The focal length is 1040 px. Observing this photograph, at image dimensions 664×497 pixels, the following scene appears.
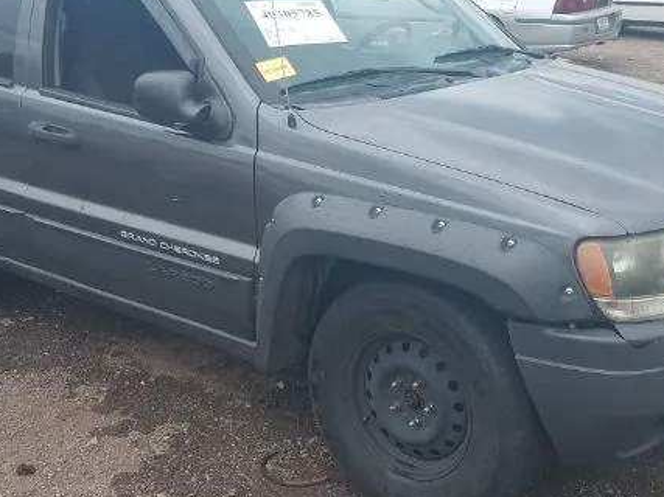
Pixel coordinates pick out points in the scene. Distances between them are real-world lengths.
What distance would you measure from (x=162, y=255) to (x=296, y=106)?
0.75m

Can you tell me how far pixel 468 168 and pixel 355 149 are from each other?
14.5 inches

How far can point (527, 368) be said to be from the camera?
2890 mm

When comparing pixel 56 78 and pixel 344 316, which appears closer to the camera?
pixel 344 316

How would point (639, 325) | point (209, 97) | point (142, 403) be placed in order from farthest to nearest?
point (142, 403)
point (209, 97)
point (639, 325)

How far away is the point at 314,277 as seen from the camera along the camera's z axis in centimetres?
336

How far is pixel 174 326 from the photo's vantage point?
3.84m

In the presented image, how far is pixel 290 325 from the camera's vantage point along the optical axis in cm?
342

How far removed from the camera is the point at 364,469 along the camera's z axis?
3.37m

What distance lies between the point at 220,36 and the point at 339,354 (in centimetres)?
115

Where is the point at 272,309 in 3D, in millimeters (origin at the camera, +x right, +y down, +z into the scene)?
(-192, 200, 3383)

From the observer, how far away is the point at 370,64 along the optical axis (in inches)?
149

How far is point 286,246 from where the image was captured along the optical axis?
3.26 meters

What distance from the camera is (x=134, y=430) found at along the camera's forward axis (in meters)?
3.93

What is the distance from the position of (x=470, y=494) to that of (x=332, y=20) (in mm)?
1776

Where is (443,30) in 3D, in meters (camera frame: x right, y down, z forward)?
(0.46, -0.90, 4.28)

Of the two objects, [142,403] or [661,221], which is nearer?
[661,221]

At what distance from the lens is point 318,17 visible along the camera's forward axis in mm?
3800

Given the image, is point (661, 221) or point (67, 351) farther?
point (67, 351)

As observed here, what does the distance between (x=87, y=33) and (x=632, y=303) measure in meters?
2.29

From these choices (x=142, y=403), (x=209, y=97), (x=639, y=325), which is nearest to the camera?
(x=639, y=325)

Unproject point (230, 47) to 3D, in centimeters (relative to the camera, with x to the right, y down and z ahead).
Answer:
(-34, -68, 351)

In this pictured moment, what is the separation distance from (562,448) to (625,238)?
634mm
